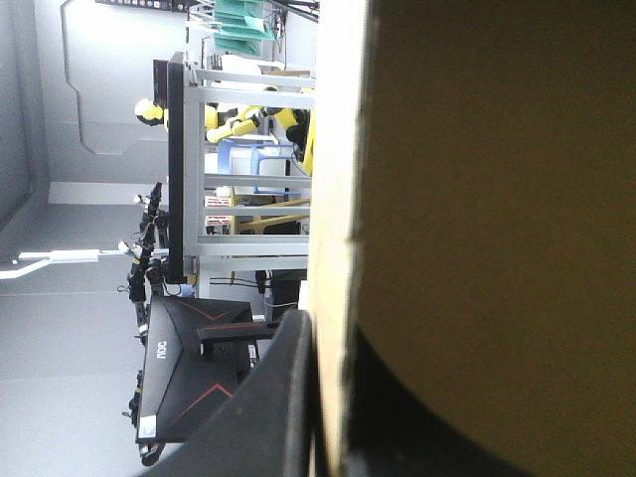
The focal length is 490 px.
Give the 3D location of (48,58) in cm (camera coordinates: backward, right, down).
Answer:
(-487.8, -260.8, -153.3)

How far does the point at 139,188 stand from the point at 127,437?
125.40 inches

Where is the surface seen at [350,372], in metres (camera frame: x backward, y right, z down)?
(-0.084, 0.006, 0.027)

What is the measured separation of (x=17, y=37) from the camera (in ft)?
15.42

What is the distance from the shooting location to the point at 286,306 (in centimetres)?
265.2

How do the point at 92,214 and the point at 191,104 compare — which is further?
the point at 92,214

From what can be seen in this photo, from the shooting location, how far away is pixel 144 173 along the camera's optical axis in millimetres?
5536

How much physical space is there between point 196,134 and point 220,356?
29.14 inches

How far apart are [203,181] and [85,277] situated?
3.10 m

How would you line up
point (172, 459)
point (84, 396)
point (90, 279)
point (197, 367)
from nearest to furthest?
point (172, 459) → point (197, 367) → point (84, 396) → point (90, 279)

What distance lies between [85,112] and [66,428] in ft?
10.82

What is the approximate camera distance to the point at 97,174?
550.3cm

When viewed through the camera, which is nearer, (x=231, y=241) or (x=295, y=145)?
(x=231, y=241)

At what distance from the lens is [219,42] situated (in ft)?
10.34

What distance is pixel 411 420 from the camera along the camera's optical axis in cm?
7.1

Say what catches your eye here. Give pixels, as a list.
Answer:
- board (477,198)

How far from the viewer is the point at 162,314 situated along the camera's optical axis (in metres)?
1.77

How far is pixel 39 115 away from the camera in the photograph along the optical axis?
16.853ft
